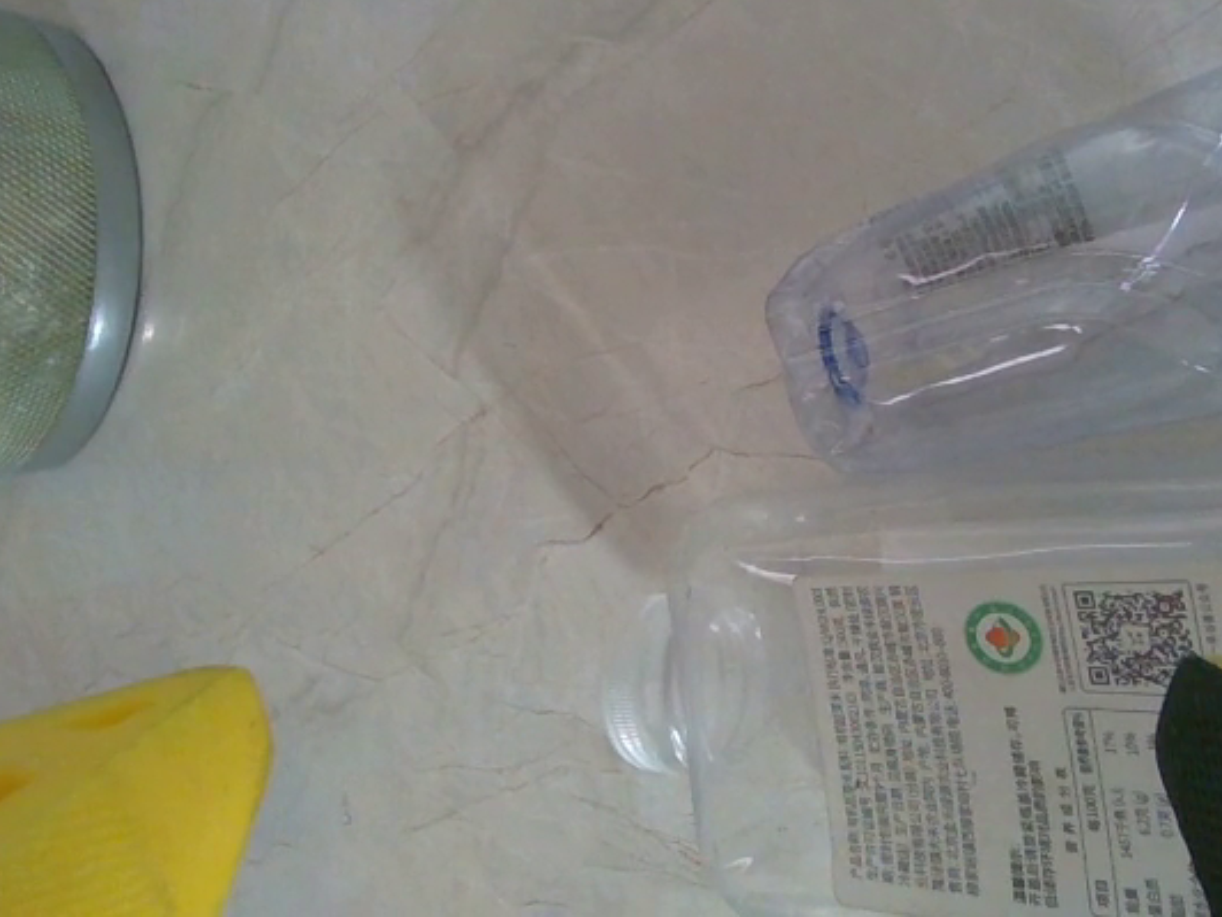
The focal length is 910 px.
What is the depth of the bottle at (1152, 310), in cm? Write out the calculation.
Real size ~ 6.3 cm
Edges: (1092, 126), (1188, 416)
Apparent size = sqrt((1188 - 1092)**2 + (416 - 126)**2) = 305 px
Depth = focal length * real size / apparent size = 910 * 6.3 / 305 = 18.8 cm
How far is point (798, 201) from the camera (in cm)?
22.4
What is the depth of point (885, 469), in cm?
21.3
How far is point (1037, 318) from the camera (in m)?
0.195
